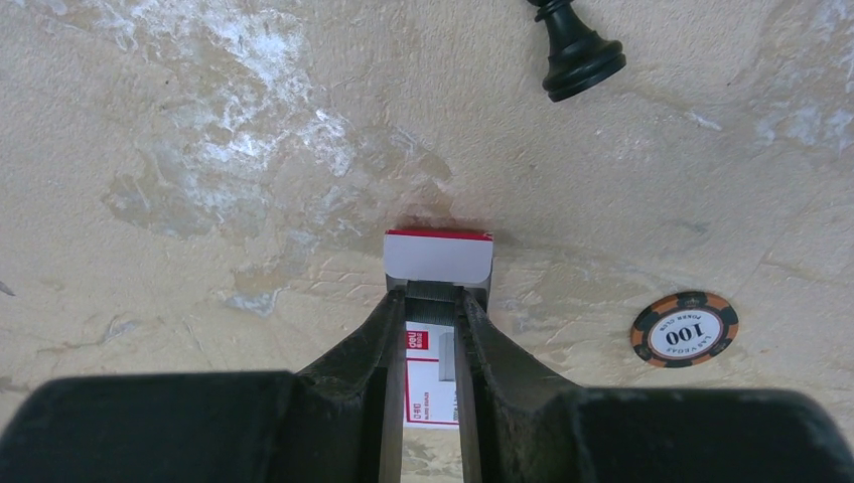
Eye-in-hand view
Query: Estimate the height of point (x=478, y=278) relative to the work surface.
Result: Approx. 2.2 cm.
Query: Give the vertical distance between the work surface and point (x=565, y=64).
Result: Approx. 1.6 cm.
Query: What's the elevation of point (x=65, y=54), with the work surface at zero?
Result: Approx. 0.0 cm.
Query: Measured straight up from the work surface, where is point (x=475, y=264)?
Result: Approx. 2.1 cm.
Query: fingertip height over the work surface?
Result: Approx. 2.5 cm.
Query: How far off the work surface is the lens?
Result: Approx. 13.3 cm.
